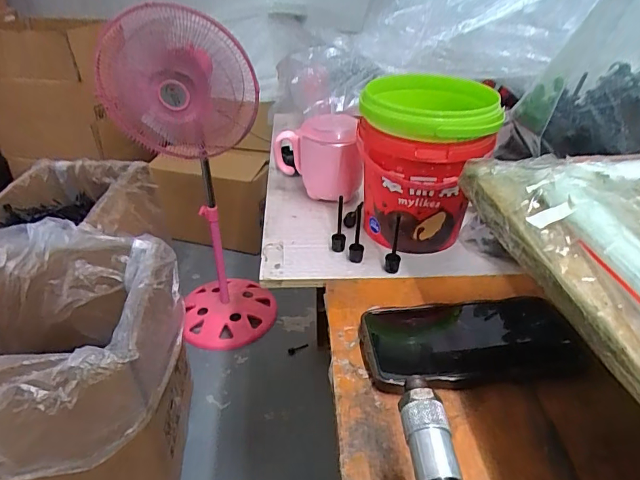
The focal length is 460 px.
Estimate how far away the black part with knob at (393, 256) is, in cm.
44.8
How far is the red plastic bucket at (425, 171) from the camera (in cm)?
48.0
